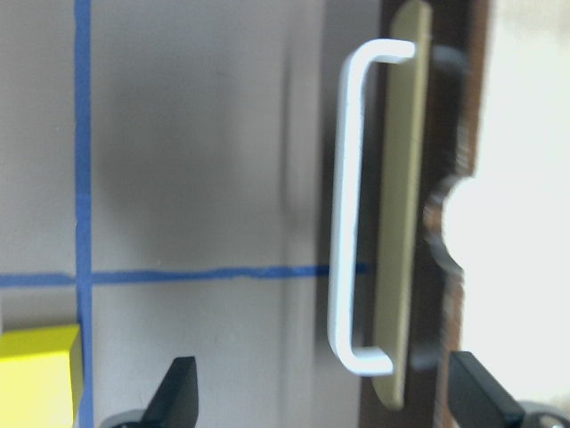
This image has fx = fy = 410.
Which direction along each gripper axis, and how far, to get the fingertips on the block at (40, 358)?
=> Go 17.7 centimeters left, 5.0 centimeters down and 10.9 centimeters forward.
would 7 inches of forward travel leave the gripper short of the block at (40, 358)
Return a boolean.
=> false
